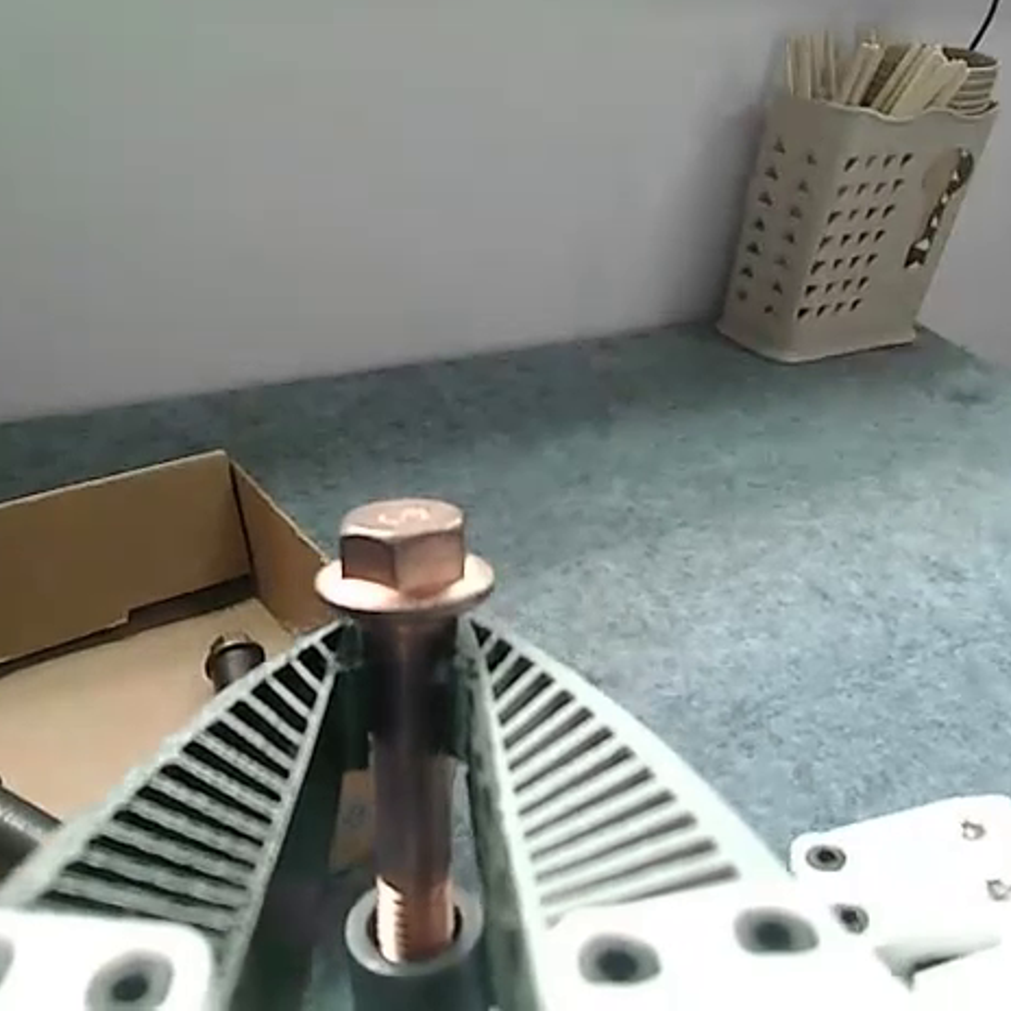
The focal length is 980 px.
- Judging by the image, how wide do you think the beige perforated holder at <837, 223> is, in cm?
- Approximately 14.1 cm.
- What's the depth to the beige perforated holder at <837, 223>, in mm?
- Around 603 mm.
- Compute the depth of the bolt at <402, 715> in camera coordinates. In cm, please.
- About 11.9 cm.
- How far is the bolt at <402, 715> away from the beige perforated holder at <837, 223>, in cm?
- It's about 57.6 cm.
